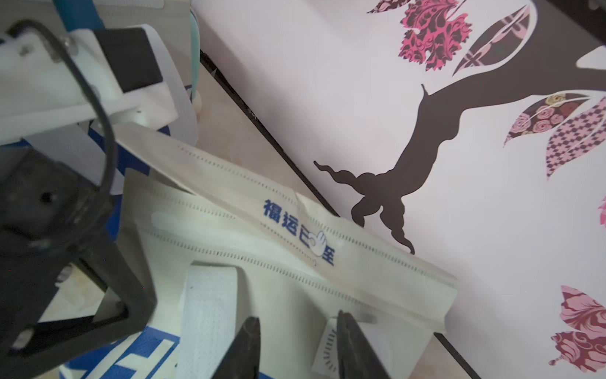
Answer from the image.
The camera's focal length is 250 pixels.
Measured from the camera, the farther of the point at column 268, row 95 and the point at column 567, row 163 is the point at column 268, row 95.
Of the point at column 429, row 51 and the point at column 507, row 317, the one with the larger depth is the point at column 507, row 317.
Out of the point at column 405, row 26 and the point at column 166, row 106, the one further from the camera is the point at column 405, row 26.
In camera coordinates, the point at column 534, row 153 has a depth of 31.1 centimeters.
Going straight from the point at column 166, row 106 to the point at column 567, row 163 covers 41.6 centimeters.
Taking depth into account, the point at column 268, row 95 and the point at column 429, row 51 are 31.5 centimeters apart.
